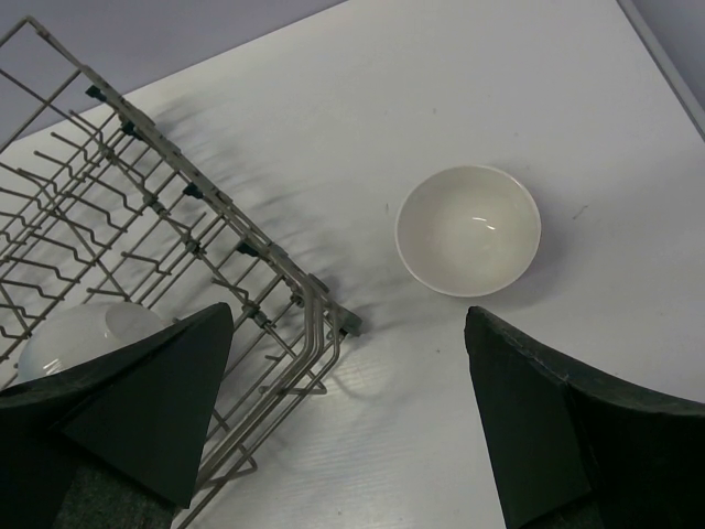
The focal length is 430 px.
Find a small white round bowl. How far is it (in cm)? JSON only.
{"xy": [468, 225], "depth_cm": 41.3}
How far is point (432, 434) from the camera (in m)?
0.366
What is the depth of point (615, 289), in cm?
36.4
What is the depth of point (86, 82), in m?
0.548
